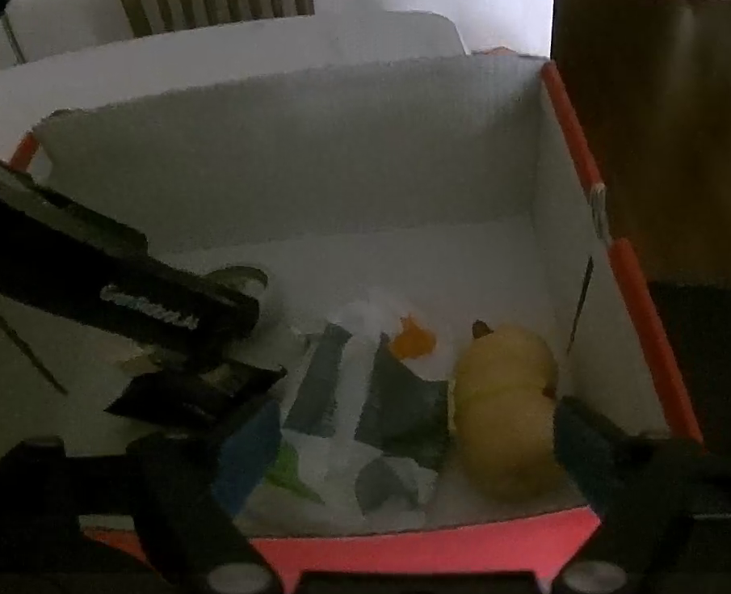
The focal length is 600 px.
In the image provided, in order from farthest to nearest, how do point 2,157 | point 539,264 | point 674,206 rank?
point 674,206 → point 2,157 → point 539,264

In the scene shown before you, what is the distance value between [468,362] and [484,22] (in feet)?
3.934

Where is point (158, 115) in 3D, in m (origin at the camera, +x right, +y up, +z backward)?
(-0.107, 0.091, -0.286)

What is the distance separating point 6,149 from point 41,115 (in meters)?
0.050

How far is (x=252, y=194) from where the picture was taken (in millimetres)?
326

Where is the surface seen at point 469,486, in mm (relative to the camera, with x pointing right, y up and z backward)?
(42, -78, -236)

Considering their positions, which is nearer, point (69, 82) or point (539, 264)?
point (539, 264)

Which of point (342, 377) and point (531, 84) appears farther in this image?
point (531, 84)

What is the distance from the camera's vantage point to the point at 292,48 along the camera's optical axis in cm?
50.9

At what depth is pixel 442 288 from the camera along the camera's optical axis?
31.8 cm

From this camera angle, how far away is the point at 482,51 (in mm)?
1294

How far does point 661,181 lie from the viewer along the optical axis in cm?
141.2

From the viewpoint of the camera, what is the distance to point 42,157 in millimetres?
292

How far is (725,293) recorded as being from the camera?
25.40 inches

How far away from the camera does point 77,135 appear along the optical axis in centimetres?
28.9

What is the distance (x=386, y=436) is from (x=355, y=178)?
0.149 metres

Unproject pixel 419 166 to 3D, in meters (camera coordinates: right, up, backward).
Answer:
(0.028, 0.069, -0.313)

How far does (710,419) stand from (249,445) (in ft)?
1.972

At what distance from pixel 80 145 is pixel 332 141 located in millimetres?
139

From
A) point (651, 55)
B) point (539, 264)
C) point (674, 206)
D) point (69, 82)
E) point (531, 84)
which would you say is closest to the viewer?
point (531, 84)

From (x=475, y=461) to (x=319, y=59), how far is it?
38.9 cm

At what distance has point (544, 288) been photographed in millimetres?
307

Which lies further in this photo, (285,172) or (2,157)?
(2,157)
